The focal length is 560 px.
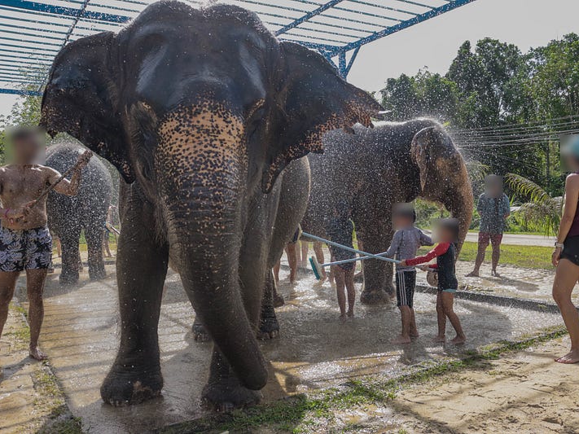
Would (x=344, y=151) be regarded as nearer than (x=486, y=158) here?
Yes

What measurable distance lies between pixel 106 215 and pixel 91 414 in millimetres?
7734

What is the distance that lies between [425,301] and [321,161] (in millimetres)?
2321

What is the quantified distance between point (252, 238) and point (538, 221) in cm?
1211

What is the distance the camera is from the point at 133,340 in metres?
3.67

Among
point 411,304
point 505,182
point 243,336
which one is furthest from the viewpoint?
point 505,182

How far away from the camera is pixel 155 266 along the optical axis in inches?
144

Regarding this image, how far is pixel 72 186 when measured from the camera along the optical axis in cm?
454

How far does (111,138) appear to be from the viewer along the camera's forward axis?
339cm

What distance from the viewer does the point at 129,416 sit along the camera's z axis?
334 cm

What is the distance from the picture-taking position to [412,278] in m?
5.10

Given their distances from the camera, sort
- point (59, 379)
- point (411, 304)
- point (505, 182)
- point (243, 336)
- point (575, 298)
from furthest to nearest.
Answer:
point (505, 182) > point (575, 298) > point (411, 304) > point (59, 379) > point (243, 336)

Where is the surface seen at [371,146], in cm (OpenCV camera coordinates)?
(106, -90, 719)

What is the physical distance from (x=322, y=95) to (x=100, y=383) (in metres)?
2.52

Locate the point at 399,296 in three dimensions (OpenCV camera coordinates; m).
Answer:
(1.01, 0.73, 5.10)

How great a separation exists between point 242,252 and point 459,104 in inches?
1424

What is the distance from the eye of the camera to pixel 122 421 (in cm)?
325

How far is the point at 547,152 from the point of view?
31085mm

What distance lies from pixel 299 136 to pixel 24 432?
2353 millimetres

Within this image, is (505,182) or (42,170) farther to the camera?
(505,182)

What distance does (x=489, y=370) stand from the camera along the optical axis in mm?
4106

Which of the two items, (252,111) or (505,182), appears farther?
(505,182)

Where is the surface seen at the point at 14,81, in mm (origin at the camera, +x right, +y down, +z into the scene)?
(-6255, -3073, 12843)
